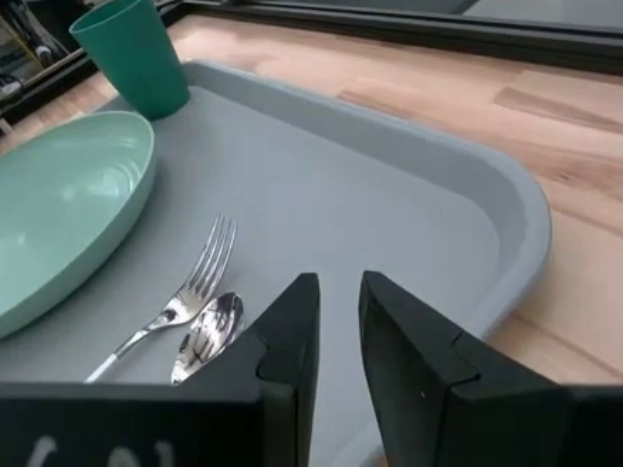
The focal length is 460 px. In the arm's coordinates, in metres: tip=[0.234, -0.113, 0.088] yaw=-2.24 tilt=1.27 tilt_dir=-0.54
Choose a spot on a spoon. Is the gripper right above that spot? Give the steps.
Spoon: pixel (214, 330)
Where the gripper would land: (423, 464)
Offset right in the picture ≈ -0.090 m
Offset up in the picture ≈ 0.075 m
Picture right, in the arm's axes = (cos(yaw), sin(yaw)) = (cos(-2.24), sin(-2.24)) = (-0.620, -0.784)
Picture up, in the arm's axes = (-sin(yaw), cos(yaw)) = (0.784, -0.620)
Move = offset right × picture right + offset up × picture up = -0.090 × (-0.620, -0.784) + 0.075 × (0.784, -0.620) = (0.115, 0.024) m
Goal = tip + move = (0.234, -0.113) + (0.115, 0.024) = (0.349, -0.089) m
Length of the move = √(0.115² + 0.024²) = 0.117 m
Lined up (within 0.02 m)? 0.117 ≥ 0.02, so no
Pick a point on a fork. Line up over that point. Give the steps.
Fork: pixel (193, 295)
Where the gripper would land: (423, 464)
Offset right in the picture ≈ -0.110 m
Offset up in the picture ≈ 0.105 m
Picture right, in the arm's axes = (cos(yaw), sin(yaw)) = (cos(-2.24), sin(-2.24)) = (-0.620, -0.784)
Picture up, in the arm's axes = (-sin(yaw), cos(yaw)) = (0.784, -0.620)
Move = offset right × picture right + offset up × picture up = -0.110 × (-0.620, -0.784) + 0.105 × (0.784, -0.620) = (0.151, 0.021) m
Goal = tip + move = (0.234, -0.113) + (0.151, 0.021) = (0.385, -0.092) m
Length of the move = √(0.151² + 0.021²) = 0.152 m
Lined up to begin with (within 0.02 m)? 0.152 ≥ 0.02, so no
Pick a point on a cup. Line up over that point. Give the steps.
Cup: pixel (117, 31)
Where the gripper would land: (423, 464)
Offset right in the picture ≈ -0.168 m
Offset up in the picture ≈ 0.327 m
Picture right, in the arm's axes = (cos(yaw), sin(yaw)) = (cos(-2.24), sin(-2.24)) = (-0.620, -0.784)
Picture up, in the arm's axes = (-sin(yaw), cos(yaw)) = (0.784, -0.620)
Move = offset right × picture right + offset up × picture up = -0.168 × (-0.620, -0.784) + 0.327 × (0.784, -0.620) = (0.361, -0.071) m
Goal = tip + move = (0.234, -0.113) + (0.361, -0.071) = (0.595, -0.184) m
Length of the move = √(0.361² + (-0.071)²) = 0.368 m
Lined up to begin with (within 0.02 m)? 0.368 ≥ 0.02, so no
